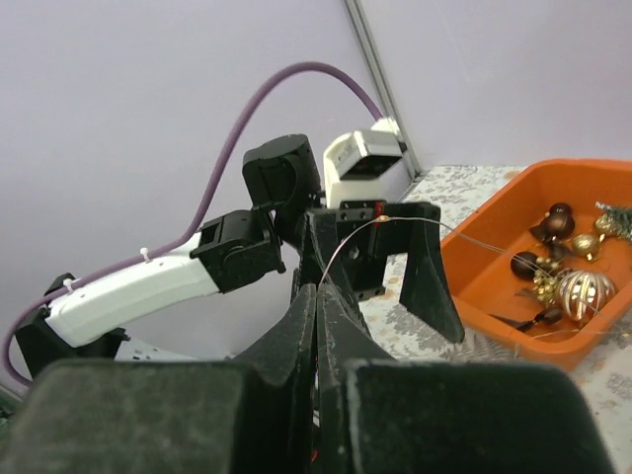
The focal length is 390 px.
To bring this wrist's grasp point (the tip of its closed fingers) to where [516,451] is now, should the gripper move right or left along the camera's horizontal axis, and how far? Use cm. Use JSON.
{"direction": "right", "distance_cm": 1.7}

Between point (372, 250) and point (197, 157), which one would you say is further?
point (197, 157)

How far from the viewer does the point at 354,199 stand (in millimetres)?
327

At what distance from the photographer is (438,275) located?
0.333 metres

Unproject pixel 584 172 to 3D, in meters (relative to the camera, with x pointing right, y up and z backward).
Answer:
(0.464, 0.121, -0.671)

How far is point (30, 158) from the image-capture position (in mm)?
587

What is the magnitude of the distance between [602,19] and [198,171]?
0.762 metres

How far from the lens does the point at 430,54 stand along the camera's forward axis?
889 millimetres

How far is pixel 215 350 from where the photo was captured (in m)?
0.842

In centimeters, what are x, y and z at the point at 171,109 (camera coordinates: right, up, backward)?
(-27.4, 24.3, -70.8)

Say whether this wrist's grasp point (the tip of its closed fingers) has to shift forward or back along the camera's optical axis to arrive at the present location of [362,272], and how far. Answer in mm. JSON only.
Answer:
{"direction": "forward", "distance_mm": 206}

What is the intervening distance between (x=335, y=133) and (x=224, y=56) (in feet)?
1.055

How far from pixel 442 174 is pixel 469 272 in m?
0.443

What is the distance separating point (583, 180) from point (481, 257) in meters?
0.222

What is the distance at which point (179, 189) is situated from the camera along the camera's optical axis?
739mm

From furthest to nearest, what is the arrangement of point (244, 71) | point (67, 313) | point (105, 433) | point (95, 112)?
point (244, 71), point (95, 112), point (67, 313), point (105, 433)

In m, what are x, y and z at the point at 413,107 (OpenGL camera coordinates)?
(0.247, 0.355, -1.020)

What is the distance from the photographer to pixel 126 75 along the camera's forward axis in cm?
65.4

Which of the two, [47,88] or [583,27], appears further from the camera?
[583,27]

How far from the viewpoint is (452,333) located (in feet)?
1.039

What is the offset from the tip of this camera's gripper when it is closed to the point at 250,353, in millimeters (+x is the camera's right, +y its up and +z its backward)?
(-13, -5, 66)

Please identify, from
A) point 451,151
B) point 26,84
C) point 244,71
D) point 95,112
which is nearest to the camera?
point 26,84

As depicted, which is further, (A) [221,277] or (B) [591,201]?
(B) [591,201]

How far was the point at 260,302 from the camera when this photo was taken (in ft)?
2.927

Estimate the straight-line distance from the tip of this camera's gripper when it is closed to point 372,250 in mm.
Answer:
200

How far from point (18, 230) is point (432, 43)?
2.898ft

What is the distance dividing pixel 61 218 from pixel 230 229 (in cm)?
39.7
